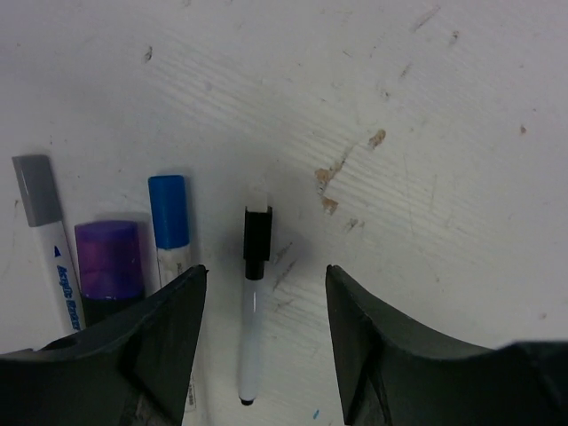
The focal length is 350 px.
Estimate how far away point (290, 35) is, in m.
0.15
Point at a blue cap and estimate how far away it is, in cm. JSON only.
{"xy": [169, 201], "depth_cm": 14.7}
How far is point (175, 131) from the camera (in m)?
0.15
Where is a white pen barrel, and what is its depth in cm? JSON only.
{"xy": [249, 373], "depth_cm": 17.8}
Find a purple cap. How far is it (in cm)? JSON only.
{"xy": [107, 243], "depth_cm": 14.6}
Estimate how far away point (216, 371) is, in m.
0.18
